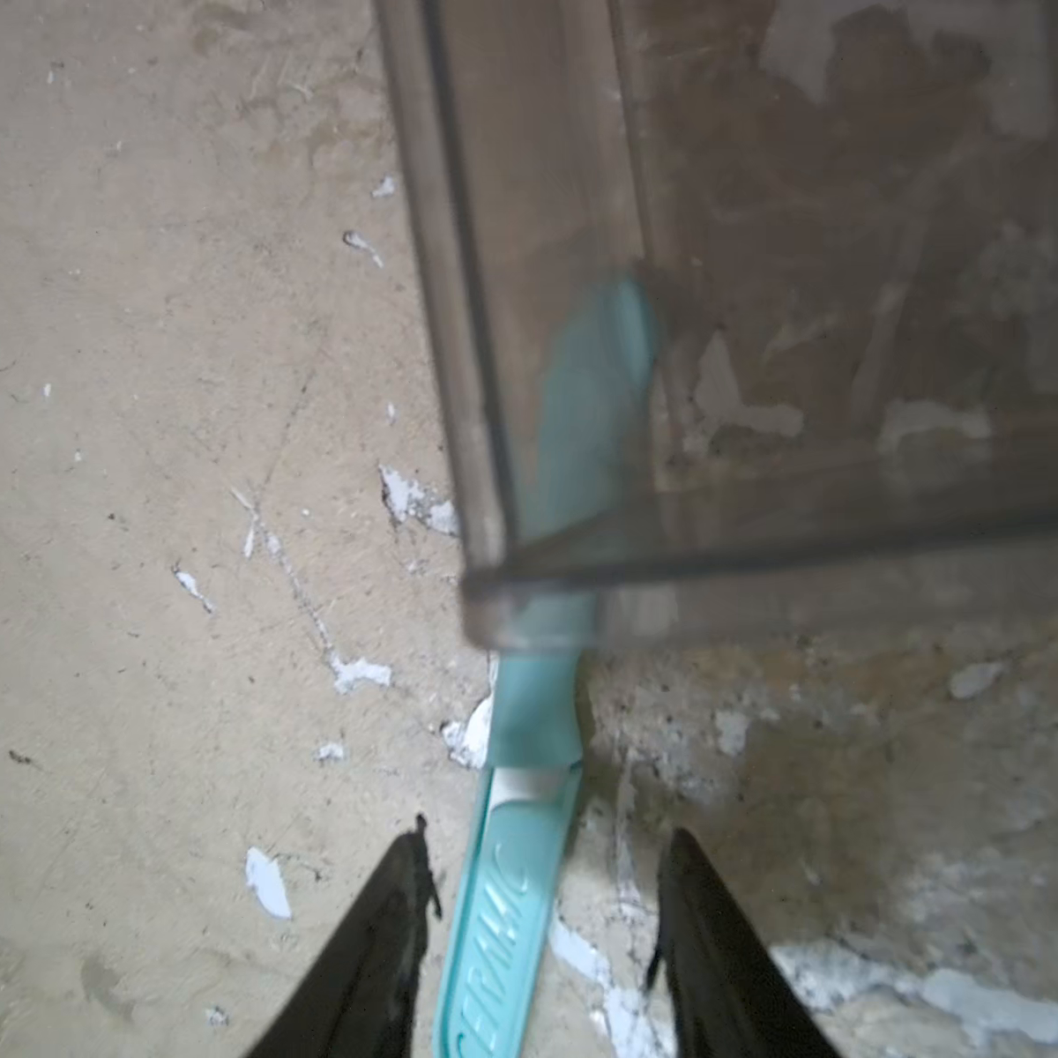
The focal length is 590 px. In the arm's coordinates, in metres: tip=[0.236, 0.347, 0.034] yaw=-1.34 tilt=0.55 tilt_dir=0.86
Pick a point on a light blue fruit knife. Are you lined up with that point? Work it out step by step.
Light blue fruit knife: pixel (596, 380)
Where the gripper would land: (577, 803)
Offset right in the image ~ 0.004 m
Offset up in the image ~ 0.076 m
Image right, in the arm's axes = (cos(yaw), sin(yaw)) = (cos(-1.34), sin(-1.34)) = (0.229, -0.973)
Image up, in the arm's axes = (-sin(yaw), cos(yaw)) = (0.973, 0.229)
Move = offset right * image right + offset up * image up = 0.004 * (0.229, -0.973) + 0.076 * (0.973, 0.229) = (0.075, 0.014) m
Target = tip + move = (0.236, 0.347) + (0.075, 0.014) = (0.311, 0.361) m
Distance to move = sqrt(0.075**2 + 0.014**2) = 0.076 m
Lined up (within 0.02 m)? 0.076 >= 0.02, so no
